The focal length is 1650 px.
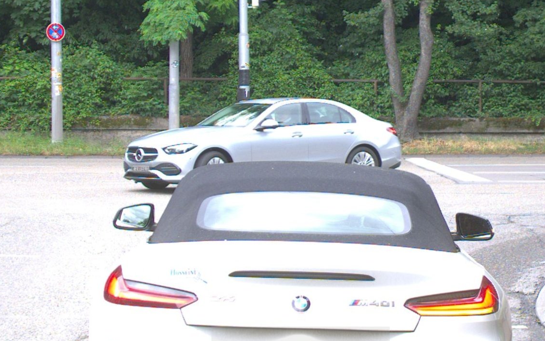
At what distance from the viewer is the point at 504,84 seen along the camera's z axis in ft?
130

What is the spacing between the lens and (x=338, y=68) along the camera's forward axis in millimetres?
40039

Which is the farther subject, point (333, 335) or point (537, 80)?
point (537, 80)

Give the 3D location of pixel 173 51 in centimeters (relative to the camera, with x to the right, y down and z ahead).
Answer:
(-251, -301, 4182)

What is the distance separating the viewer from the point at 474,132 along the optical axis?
3910 centimetres

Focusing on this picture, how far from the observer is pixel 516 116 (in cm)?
3955

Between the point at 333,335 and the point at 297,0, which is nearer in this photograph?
the point at 333,335

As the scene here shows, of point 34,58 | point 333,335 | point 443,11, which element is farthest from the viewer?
point 34,58

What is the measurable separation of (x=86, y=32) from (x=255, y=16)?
5044mm

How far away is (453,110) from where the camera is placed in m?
39.4

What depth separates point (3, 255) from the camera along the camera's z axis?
15.9 meters

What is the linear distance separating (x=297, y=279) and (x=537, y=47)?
110ft

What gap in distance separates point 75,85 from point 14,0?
4068 mm

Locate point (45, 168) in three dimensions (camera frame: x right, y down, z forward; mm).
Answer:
(-4439, -35, 32378)

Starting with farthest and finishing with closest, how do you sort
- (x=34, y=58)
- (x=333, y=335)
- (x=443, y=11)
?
(x=34, y=58) > (x=443, y=11) > (x=333, y=335)

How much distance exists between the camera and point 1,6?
42.1m

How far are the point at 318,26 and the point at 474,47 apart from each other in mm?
3938

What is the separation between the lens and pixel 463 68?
130 feet

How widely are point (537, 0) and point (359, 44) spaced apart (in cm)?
458

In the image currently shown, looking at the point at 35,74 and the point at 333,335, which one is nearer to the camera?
the point at 333,335

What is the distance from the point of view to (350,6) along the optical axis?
4297 centimetres

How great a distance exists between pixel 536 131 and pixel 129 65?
986 centimetres

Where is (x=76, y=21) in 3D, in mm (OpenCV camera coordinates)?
(-4478, -3388, 37740)
